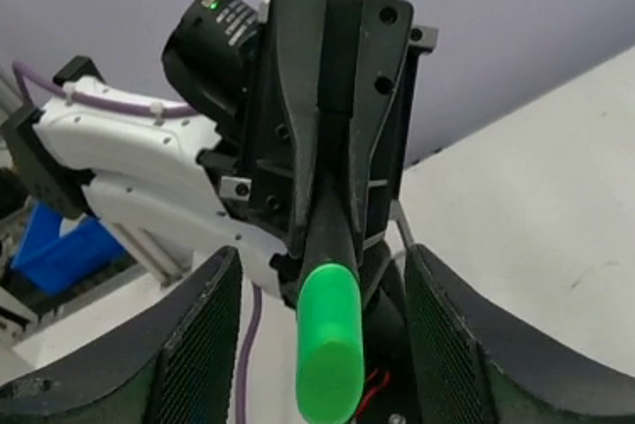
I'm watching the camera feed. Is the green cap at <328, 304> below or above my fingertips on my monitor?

below

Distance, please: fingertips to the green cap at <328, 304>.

2.2 centimeters

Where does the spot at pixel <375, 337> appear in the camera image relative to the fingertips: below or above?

below

